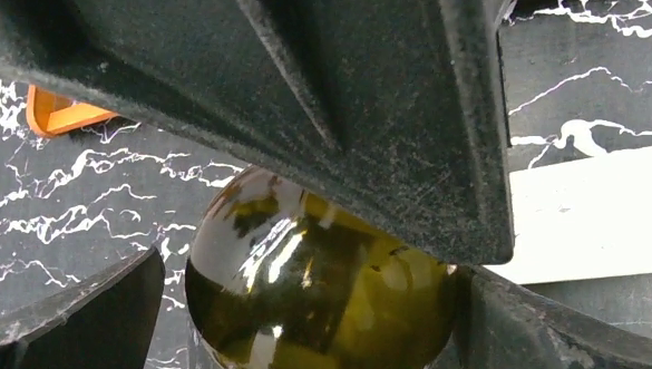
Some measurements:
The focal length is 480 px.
Tell me which of the spot at pixel <297, 212> and the spot at pixel <110, 70> sits nearer to the lens. The spot at pixel <110, 70>.
dist the spot at pixel <122, 156> to the spot at pixel <412, 117>? ~42 cm.
Please give distance of the spot at pixel <110, 70> from the spot at pixel <297, 212>. ~5 cm.
What's the distance to the spot at pixel <346, 89> from the camera position? ~7 cm.
farther from camera: the spot at pixel <329, 260> than the spot at pixel <412, 117>? Return a boolean. True
